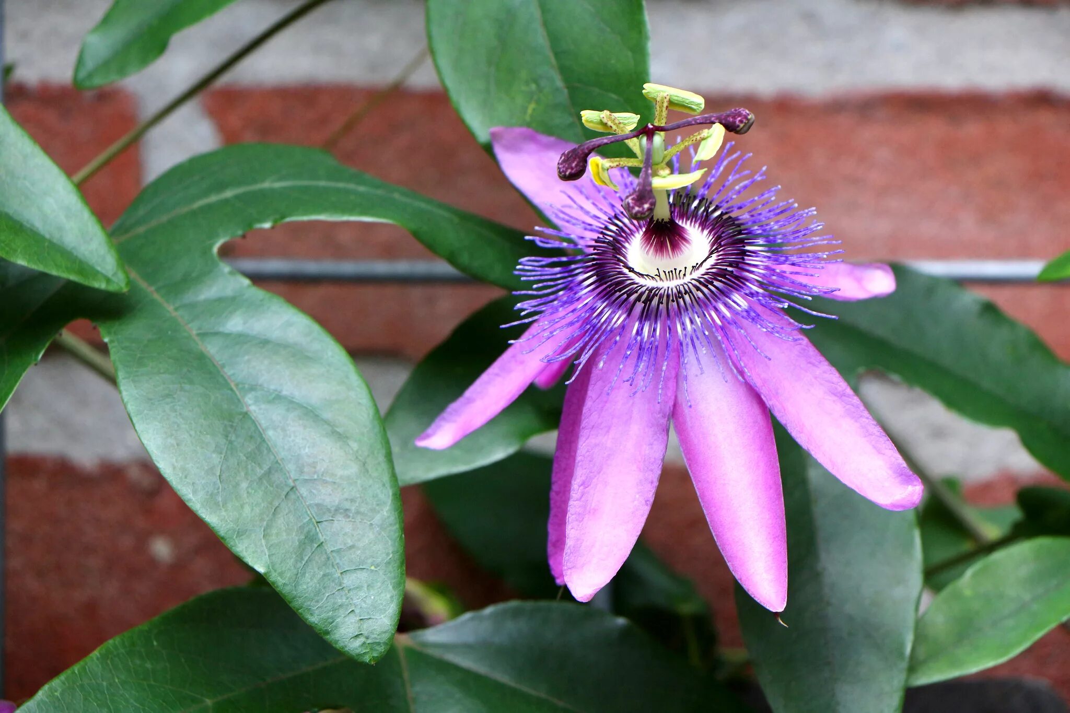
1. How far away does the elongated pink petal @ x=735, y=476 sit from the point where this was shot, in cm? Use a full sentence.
The depth of the elongated pink petal @ x=735, y=476 is 19.7 cm.
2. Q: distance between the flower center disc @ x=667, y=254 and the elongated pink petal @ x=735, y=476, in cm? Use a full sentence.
The distance separating the flower center disc @ x=667, y=254 and the elongated pink petal @ x=735, y=476 is roughly 4.4 cm.
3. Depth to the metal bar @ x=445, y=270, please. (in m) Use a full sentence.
Along the camera's viewing axis, the metal bar @ x=445, y=270 is 0.293 m out.
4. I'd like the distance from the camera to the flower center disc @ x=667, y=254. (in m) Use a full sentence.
Along the camera's viewing axis, the flower center disc @ x=667, y=254 is 0.224 m out.
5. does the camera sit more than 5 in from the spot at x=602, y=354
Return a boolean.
true
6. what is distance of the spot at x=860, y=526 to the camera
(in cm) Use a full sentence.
The spot at x=860, y=526 lies at roughly 22.5 cm from the camera.
